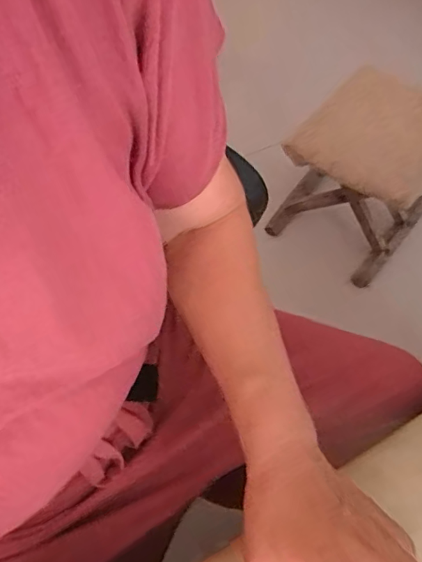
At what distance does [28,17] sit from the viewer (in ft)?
0.615

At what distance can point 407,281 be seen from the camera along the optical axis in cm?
162.7

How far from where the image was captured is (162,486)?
0.422 metres

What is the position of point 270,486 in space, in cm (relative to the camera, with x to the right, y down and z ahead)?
(3.6, 12.7, 30.2)

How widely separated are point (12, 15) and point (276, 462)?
10.54 inches

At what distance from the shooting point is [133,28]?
22.3 centimetres

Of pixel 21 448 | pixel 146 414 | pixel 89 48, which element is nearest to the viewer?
pixel 89 48

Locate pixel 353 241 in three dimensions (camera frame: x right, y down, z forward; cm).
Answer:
(30.5, -8.3, 110.7)

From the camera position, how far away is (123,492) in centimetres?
40.5

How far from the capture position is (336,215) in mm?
1116

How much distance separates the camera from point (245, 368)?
0.338 m

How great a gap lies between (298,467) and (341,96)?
82.2cm

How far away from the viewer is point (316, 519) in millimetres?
286

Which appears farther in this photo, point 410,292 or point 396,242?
point 410,292

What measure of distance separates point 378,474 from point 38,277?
305mm

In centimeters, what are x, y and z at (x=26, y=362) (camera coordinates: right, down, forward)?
(-9.1, 4.1, 23.9)

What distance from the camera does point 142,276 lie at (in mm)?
283

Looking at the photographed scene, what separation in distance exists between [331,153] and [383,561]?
2.474 feet

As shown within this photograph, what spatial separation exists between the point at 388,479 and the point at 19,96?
0.358 m

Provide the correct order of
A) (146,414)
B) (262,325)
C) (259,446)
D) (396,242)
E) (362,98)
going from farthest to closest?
1. (396,242)
2. (362,98)
3. (146,414)
4. (262,325)
5. (259,446)

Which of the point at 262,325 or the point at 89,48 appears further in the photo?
the point at 262,325

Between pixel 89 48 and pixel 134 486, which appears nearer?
pixel 89 48

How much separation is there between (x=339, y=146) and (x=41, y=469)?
0.800 m
